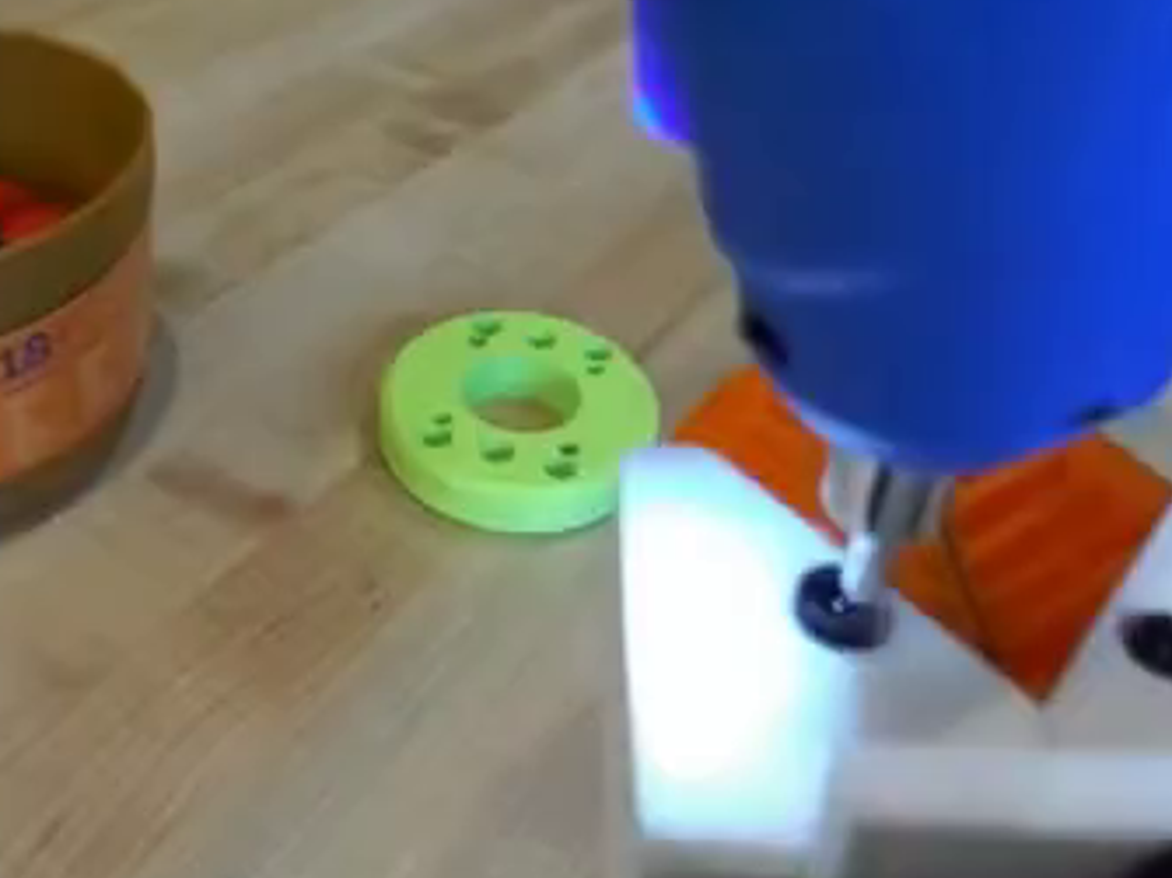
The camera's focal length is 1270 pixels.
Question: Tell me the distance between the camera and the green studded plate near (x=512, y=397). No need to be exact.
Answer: The green studded plate near (x=512, y=397) is at a depth of 417 millimetres.

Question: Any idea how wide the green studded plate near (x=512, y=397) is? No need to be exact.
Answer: For the green studded plate near (x=512, y=397), the width is 86 millimetres.

